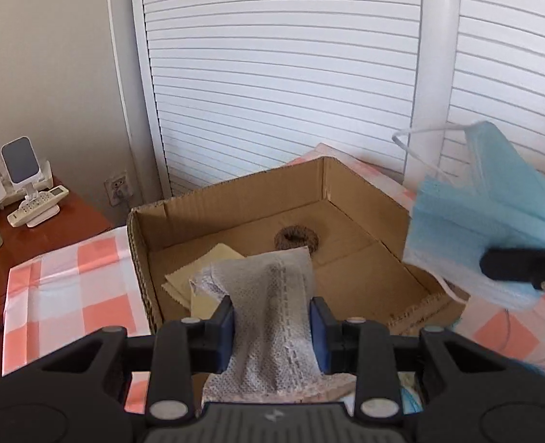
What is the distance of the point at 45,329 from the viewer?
0.315 metres

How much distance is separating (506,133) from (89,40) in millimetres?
929

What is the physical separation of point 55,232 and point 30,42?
1.624 ft

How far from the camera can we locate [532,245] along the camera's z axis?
5.17 inches

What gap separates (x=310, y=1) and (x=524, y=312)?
538 millimetres

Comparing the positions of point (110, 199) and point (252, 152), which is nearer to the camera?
point (252, 152)

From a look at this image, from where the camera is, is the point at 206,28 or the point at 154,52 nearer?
the point at 206,28

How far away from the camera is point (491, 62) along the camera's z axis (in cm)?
35.4

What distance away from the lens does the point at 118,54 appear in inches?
32.52

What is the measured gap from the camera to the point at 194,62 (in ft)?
2.457

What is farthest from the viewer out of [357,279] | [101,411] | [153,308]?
[357,279]

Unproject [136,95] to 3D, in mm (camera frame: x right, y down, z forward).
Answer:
(-384, -356, 917)

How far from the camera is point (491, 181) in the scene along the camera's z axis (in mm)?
150

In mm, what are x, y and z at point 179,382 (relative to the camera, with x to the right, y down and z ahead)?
(-20, 34, 69)

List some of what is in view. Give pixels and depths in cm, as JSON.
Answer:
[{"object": "cardboard box", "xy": [356, 204], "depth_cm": 41.3}, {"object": "grey sock", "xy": [273, 310], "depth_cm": 14.4}]

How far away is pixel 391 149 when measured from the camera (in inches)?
21.76

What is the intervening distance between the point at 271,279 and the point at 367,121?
1.553 ft

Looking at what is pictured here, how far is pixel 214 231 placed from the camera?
16.57 inches
